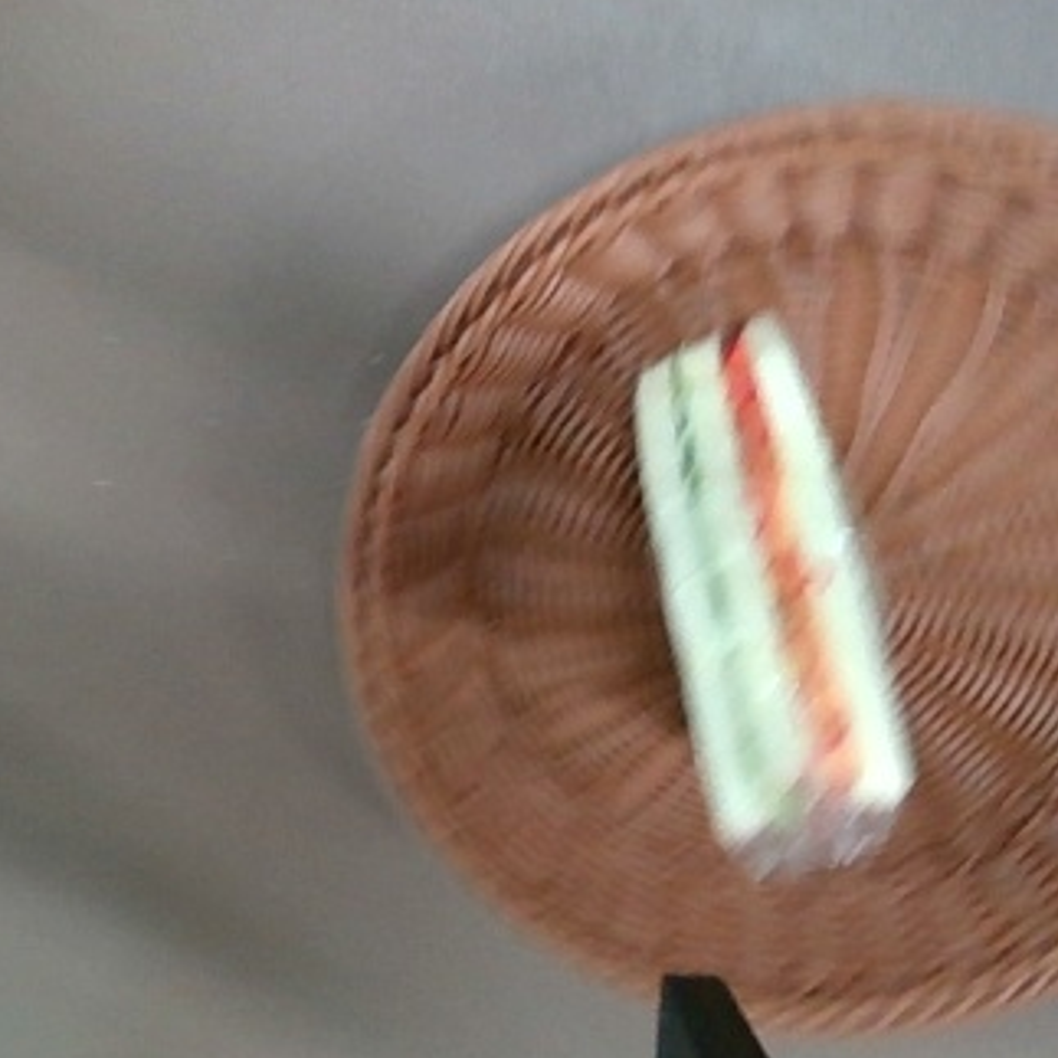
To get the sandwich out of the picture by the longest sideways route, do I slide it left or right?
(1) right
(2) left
2
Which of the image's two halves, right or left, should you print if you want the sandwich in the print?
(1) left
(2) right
2
